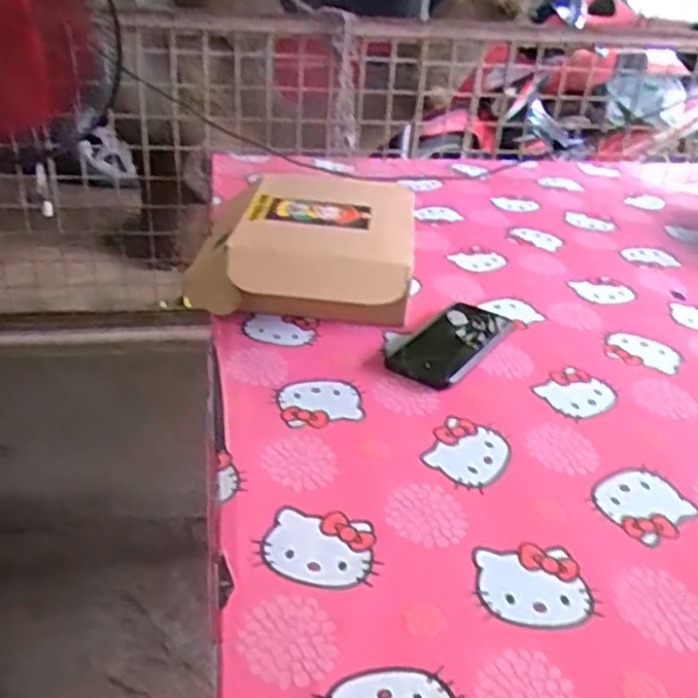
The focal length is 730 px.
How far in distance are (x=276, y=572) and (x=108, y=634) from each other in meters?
1.16

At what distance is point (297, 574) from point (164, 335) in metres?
1.07

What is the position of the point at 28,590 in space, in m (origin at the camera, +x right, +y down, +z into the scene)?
(-0.673, 0.507, 1.537)

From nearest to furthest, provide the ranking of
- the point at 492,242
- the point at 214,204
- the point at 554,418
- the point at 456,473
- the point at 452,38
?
the point at 456,473 < the point at 554,418 < the point at 492,242 < the point at 214,204 < the point at 452,38

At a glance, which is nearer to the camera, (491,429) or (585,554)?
(585,554)

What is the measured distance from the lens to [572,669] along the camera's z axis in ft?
1.52

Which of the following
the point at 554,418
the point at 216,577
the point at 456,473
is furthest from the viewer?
the point at 554,418

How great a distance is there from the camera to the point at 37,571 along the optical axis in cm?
155.2

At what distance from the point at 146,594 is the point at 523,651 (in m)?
1.23

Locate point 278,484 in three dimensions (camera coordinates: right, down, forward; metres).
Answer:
(-0.057, 0.110, 0.594)

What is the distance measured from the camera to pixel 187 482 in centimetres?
162.9

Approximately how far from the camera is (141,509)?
1.62m

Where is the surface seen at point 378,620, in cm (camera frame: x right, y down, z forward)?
(1.9, 17.8, 48.2)

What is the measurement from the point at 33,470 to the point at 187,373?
405 millimetres

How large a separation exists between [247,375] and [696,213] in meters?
0.88

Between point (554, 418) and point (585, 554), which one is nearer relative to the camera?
point (585, 554)

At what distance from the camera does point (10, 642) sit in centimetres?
148.4

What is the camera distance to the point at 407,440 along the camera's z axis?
651 millimetres

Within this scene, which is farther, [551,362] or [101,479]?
[101,479]

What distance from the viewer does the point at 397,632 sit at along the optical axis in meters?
0.47

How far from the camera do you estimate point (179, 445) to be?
5.241 ft

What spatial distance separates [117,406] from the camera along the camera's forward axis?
1545 mm

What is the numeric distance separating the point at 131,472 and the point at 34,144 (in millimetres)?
729
